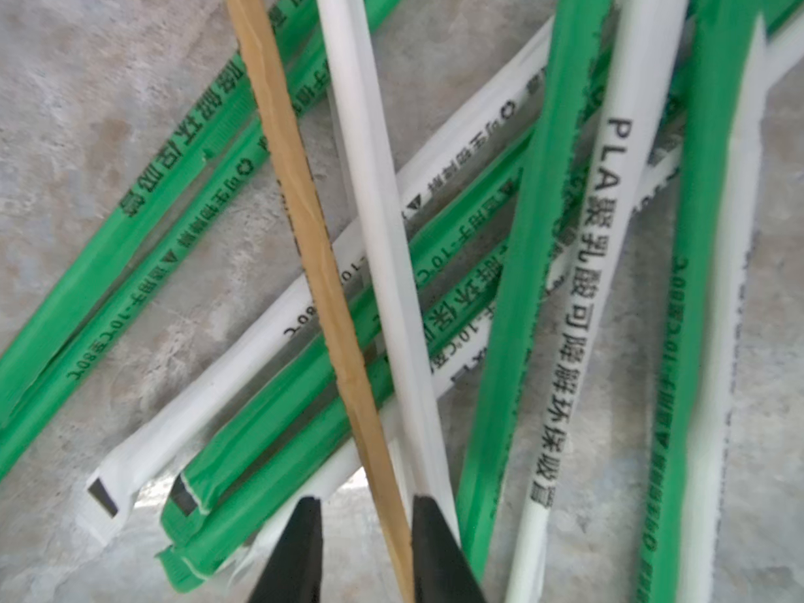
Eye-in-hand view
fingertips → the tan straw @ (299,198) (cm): 6.8
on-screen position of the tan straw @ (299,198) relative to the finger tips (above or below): above
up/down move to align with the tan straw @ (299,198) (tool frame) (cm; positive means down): -5.7
